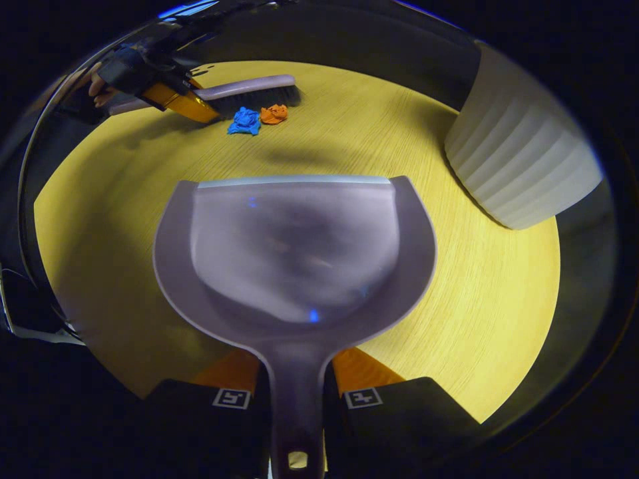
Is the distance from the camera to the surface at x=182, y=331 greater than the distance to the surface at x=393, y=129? no
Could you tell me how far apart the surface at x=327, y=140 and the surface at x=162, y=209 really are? Estimated: 20.3 centimetres.
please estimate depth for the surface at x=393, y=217 About 17.7 centimetres from the camera.
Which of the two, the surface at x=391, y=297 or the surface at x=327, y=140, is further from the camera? The surface at x=327, y=140, by depth.
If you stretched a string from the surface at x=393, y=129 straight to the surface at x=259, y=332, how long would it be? My estimate is 30.9 centimetres.
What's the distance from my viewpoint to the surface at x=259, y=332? Roughly 12.7 centimetres.
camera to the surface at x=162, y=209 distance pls Around 17.5 centimetres.
